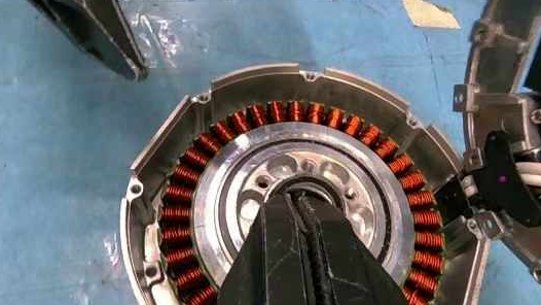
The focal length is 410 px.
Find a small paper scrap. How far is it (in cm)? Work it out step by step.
Pixel: (425, 10)
Edge pixels: (404, 6), (457, 28)
Apparent size = sqrt((457 - 404)^2 + (28 - 6)^2) = 57 px
True size ≈ 2.6 cm
Distance from the camera = focal length * true size / apparent size = 410 * 2.6 / 57 = 18.7 cm
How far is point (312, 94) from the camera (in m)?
0.129
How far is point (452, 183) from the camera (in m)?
0.115
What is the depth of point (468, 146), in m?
0.113
